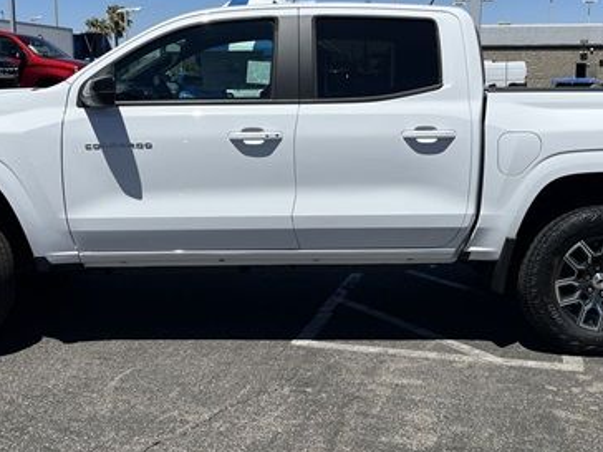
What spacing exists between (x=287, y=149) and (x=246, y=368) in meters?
1.22

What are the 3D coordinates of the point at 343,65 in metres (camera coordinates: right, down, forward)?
(0.24, -0.90, 4.41)

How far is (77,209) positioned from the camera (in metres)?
4.40

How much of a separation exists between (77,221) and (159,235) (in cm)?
46

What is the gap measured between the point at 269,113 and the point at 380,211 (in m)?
0.81

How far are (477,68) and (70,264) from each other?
256cm

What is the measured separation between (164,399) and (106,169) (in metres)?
1.29

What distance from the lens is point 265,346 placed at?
4.72 metres

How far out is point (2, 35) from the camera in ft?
61.4

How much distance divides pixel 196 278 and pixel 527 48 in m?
43.7

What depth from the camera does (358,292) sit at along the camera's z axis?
19.2 ft

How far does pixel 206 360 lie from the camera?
4.52 m

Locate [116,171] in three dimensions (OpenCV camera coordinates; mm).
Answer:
(-1016, -302, 4366)

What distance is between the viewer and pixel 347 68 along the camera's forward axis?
441 cm

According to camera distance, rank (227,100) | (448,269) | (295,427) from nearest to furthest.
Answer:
(295,427) < (227,100) < (448,269)

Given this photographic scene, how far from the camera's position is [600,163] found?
4319 mm

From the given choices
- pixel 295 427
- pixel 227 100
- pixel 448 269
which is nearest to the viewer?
pixel 295 427

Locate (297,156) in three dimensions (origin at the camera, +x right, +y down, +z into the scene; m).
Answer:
(-0.02, -0.38, 4.33)

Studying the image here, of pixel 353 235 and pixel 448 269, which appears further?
pixel 448 269

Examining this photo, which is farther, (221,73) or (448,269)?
(448,269)

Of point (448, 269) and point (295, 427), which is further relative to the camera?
point (448, 269)

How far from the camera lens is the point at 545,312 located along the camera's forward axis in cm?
449

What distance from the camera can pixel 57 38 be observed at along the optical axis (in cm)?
3808
